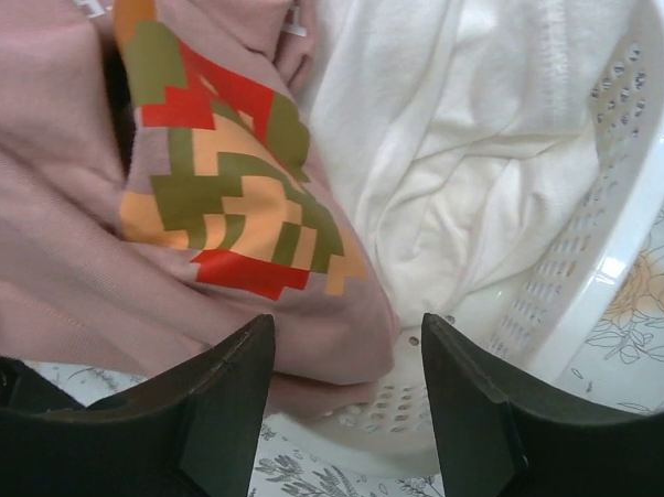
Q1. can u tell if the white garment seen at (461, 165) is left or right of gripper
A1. right

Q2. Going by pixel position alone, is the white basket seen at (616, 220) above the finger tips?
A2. yes

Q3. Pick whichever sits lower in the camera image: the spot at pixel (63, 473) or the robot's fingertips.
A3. the spot at pixel (63, 473)

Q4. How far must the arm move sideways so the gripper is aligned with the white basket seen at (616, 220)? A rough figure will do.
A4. right: 10 cm

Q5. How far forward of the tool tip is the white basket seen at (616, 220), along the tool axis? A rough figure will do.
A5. ~3 cm

